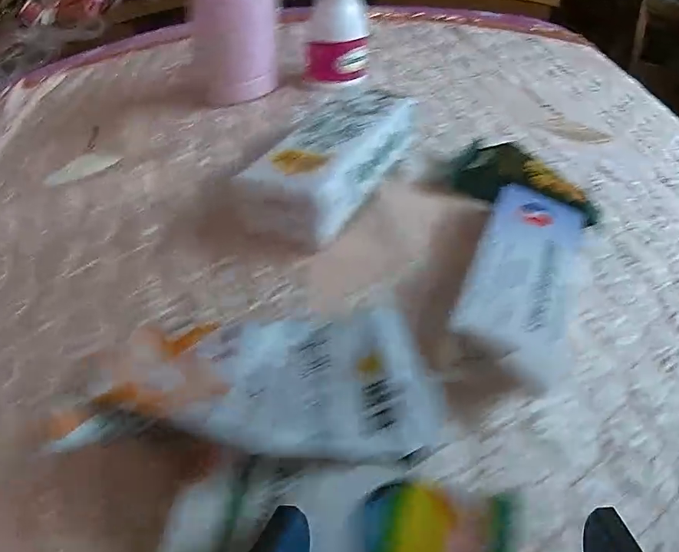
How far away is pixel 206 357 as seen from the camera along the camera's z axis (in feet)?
0.55

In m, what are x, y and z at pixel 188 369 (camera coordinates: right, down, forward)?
(-0.052, 0.029, 0.154)

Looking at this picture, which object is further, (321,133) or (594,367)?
(321,133)

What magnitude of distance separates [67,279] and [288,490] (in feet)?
0.63

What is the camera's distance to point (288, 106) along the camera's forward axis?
0.36m

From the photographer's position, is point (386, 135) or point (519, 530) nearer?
point (519, 530)

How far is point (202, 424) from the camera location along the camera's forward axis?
13.1 cm

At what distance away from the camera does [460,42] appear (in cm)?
49.8

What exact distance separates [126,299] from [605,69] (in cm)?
57.9

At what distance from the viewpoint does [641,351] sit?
0.19 m

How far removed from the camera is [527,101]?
37.9 centimetres

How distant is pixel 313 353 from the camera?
6.87 inches

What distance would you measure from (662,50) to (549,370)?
1.53 meters

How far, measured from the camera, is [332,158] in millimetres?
224

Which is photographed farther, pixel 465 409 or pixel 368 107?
pixel 368 107

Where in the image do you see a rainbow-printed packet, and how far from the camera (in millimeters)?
(420, 542), 109 millimeters

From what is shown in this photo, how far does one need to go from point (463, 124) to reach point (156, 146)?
0.23m

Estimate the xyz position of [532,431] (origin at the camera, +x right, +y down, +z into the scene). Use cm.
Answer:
(7.3, 5.8, 16.0)
